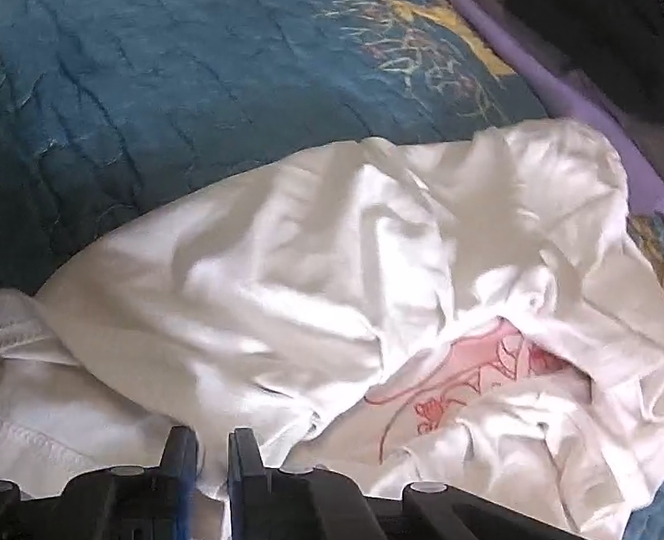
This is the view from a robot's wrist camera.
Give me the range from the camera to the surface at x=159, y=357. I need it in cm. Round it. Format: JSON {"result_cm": 16}
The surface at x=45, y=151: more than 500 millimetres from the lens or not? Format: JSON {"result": false}
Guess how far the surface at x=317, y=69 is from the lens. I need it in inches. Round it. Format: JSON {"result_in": 12}
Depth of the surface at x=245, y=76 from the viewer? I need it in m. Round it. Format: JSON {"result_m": 0.28}
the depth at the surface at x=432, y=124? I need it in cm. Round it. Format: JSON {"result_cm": 33}
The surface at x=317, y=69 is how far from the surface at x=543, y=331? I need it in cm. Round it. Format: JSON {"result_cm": 17}
